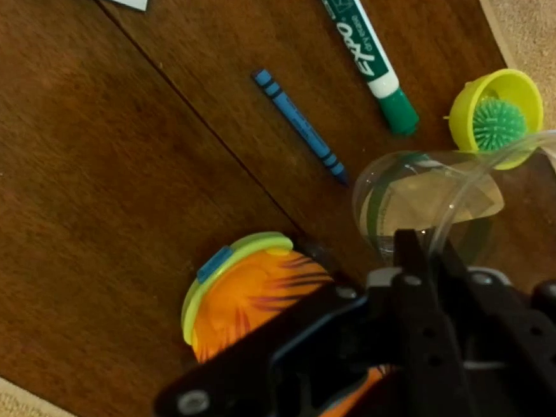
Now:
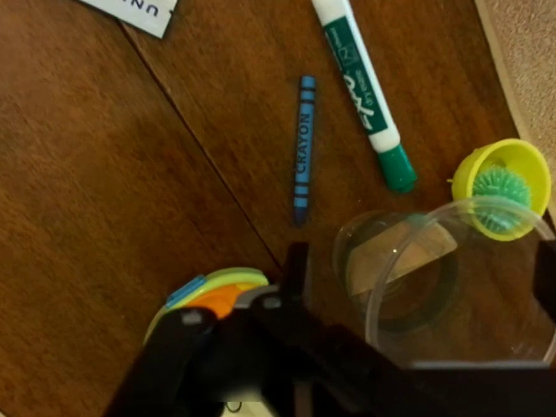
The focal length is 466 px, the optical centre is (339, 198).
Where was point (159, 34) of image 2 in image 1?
[142, 7]
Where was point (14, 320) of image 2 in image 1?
[50, 318]
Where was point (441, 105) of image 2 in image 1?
[430, 42]
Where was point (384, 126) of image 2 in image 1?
[385, 70]
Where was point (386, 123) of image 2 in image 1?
[386, 66]
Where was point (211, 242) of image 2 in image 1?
[228, 212]
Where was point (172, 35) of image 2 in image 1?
[154, 5]
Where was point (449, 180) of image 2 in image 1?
[445, 117]
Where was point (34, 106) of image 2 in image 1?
[26, 101]
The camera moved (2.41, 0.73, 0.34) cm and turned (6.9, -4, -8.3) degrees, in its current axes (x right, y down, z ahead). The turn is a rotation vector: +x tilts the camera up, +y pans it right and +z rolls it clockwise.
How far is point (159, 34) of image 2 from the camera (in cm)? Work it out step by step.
Match in image 1: (142, 7)
Lens distortion: small
Corrected for the turn = (142, 7) rotated by (-6.9, 4, 8.3) degrees = (210, 51)
Shift in x = 210 − 159 = 51 px
Pixels from centre = 210 − 339 = -129 px
Depth = (focal length × move right − pixels from centre × move ahead) ÷ shift = (466 × 2.41 − (-129) × 0.34) ÷ 51 = (1123.06 − (-43.86)) ÷ 51 = 1166.92 ÷ 51 = 22.9 cm
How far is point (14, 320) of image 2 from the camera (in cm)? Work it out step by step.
Match in image 1: (50, 318)
Lens distortion: small
Corrected for the turn = (50, 318) rotated by (-6.9, 4, 8.3) degrees = (67, 332)
Shift in x = 67 − 14 = 53 px
Pixels from centre = 67 − 339 = -272 px
Depth = (focal length × move right − pixels from centre × move ahead) ÷ shift = (466 × 2.41 − (-272) × 0.34) ÷ 53 = (1123.06 − (-92.48)) ÷ 53 = 1215.54 ÷ 53 = 22.9 cm
